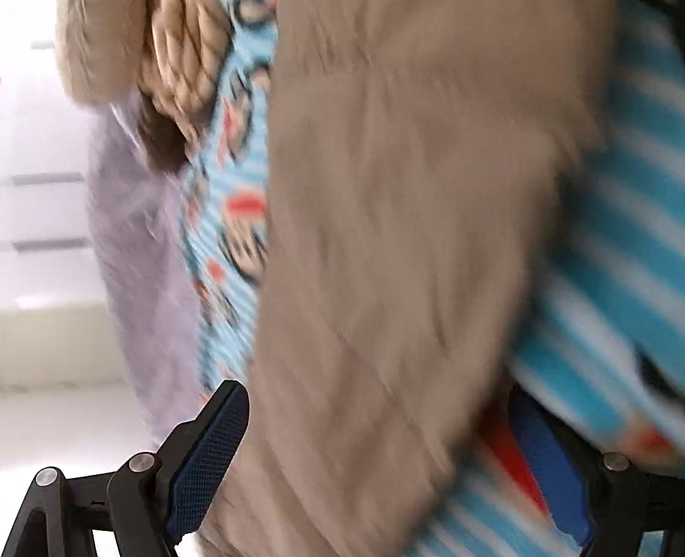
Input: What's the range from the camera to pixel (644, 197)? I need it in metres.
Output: About 0.064 m
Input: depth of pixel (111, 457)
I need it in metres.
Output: About 2.008 m
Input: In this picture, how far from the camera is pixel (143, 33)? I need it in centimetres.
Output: About 32.9 cm
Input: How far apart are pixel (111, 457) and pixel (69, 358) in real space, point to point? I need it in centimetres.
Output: About 86.9 cm
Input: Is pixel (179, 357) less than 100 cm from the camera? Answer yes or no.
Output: Yes
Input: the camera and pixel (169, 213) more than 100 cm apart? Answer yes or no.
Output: No
